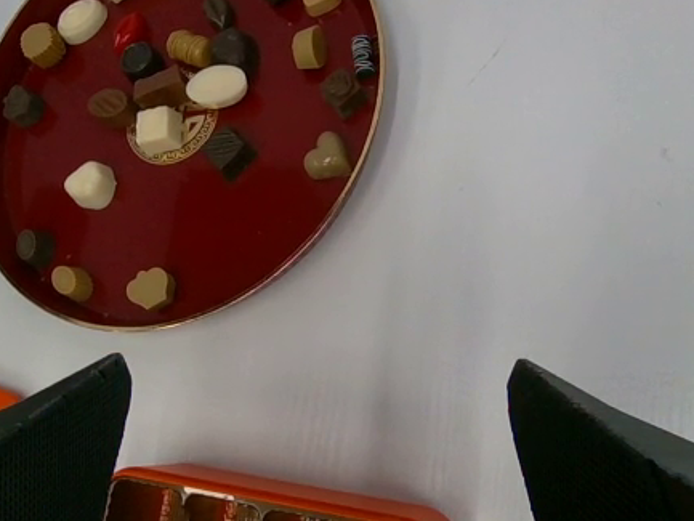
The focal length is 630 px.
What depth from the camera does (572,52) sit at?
1.205 feet

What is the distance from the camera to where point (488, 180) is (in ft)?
1.181

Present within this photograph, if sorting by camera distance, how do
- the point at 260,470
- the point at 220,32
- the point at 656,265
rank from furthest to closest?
the point at 220,32 → the point at 260,470 → the point at 656,265

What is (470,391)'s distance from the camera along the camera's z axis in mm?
331

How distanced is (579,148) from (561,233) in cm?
4.9

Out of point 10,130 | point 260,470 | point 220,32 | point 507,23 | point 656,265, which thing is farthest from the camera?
point 10,130

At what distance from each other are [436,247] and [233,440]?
16.1cm

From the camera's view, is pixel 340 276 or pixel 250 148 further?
pixel 250 148

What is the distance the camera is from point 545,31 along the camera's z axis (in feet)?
1.231

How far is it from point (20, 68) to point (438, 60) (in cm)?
30.7

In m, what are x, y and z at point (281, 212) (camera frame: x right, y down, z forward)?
(-0.040, -0.029, 0.385)

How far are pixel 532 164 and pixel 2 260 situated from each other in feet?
1.110

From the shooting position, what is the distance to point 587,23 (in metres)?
0.370

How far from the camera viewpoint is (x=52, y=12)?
464 mm

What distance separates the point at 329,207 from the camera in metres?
0.377

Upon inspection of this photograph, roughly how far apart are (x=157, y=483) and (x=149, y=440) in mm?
71

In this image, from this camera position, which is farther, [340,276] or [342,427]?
[340,276]

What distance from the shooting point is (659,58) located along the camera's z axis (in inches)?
13.90

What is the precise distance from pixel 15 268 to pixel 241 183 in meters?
0.162

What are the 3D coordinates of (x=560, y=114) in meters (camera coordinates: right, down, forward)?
(0.119, -0.081, 0.359)

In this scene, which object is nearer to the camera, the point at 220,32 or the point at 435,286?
the point at 435,286

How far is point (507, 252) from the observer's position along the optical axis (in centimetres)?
34.6

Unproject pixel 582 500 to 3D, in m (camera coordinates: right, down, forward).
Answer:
(0.040, 0.041, 0.106)
